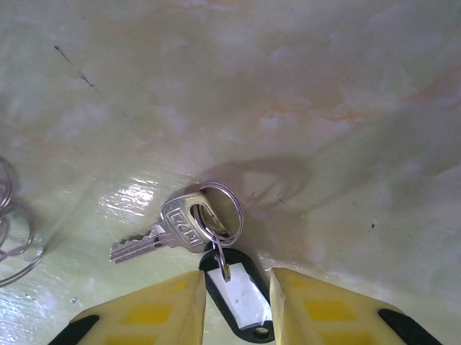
**Horizontally in the camera view, the space between the black-framed white plastic tag at column 241, row 298 and the flat silver key at column 162, row 236 lies on which side of the black-framed white plastic tag at column 241, row 298, left or right? Return JSON.**
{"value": "left"}

**In a photo editor, should I drag the black-framed white plastic tag at column 241, row 298 right or left to bring it horizontally closer to the flat silver key at column 162, row 236? Return JSON.**
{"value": "left"}

